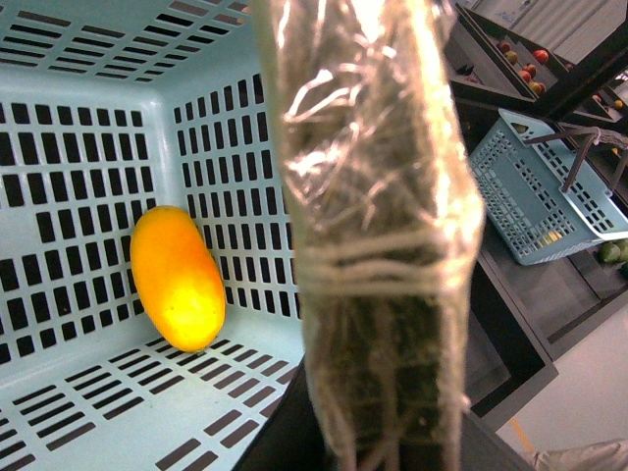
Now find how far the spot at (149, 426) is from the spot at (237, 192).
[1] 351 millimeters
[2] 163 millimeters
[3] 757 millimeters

[2]

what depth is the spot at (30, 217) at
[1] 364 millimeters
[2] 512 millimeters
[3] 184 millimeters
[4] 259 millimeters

[4]

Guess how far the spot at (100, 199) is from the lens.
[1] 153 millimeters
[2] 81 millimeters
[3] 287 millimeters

[3]

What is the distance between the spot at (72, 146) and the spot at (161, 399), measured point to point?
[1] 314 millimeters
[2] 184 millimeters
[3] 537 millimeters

[2]

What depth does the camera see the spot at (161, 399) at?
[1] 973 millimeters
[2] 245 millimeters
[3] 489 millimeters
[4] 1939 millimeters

[2]

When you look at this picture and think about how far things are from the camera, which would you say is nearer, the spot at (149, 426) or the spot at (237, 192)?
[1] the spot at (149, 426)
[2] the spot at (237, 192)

[1]

